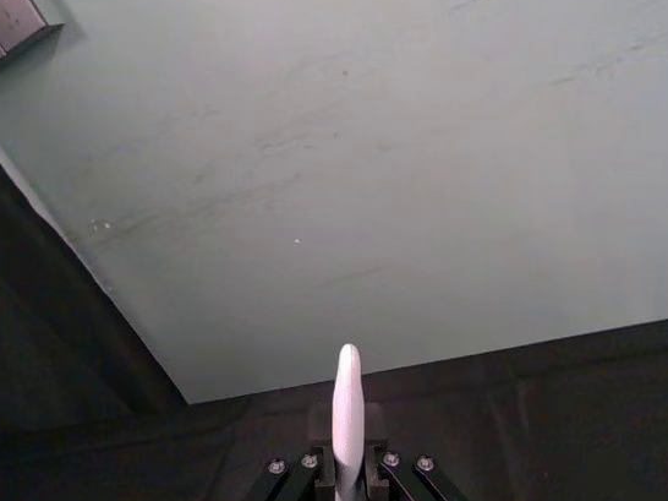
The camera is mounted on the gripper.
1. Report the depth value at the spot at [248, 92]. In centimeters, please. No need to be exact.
roughly 68 centimeters
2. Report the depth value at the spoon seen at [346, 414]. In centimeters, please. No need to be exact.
roughly 14 centimeters
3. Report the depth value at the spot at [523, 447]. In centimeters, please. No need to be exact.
roughly 36 centimeters
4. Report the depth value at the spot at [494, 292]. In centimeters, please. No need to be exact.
roughly 77 centimeters
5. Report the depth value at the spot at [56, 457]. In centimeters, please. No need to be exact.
roughly 60 centimeters
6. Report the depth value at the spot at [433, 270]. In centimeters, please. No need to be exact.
roughly 77 centimeters
